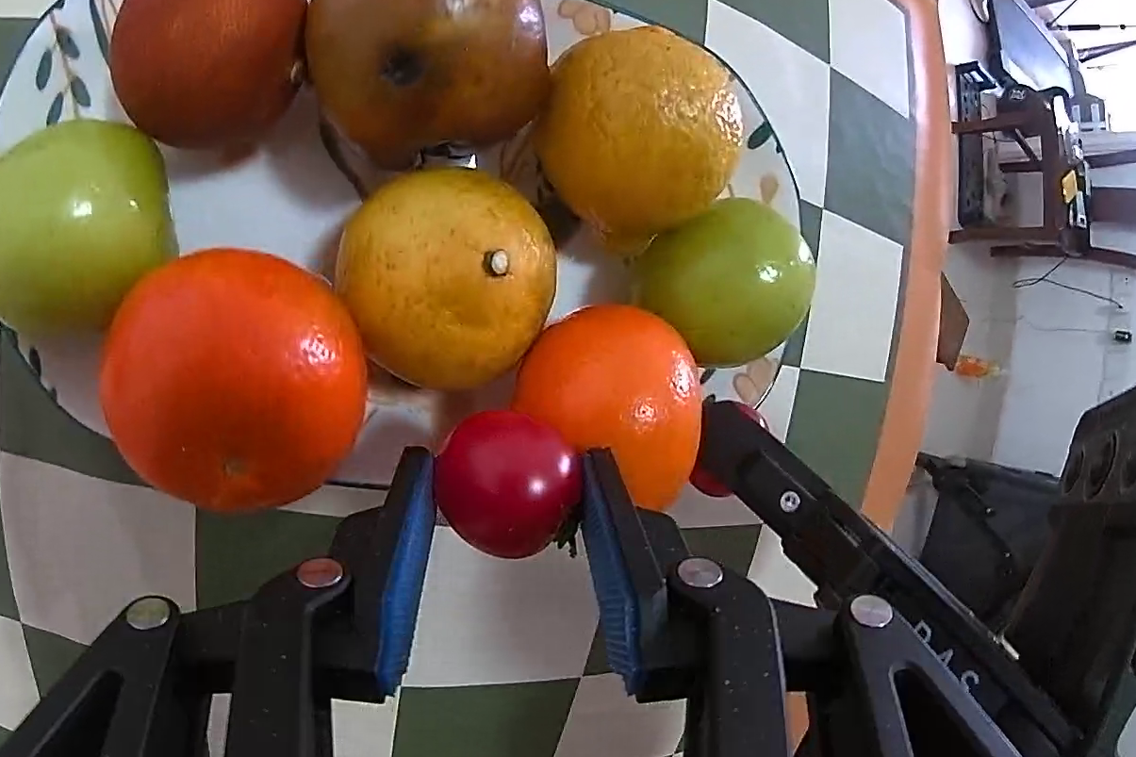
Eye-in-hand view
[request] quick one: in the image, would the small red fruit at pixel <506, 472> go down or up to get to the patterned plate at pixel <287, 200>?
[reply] Up
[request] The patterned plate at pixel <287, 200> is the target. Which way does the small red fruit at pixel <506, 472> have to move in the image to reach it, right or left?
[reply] Left
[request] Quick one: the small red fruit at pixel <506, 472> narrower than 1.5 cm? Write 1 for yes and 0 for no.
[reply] 0
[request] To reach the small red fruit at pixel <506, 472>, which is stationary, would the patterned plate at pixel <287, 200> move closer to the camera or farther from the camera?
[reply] Closer
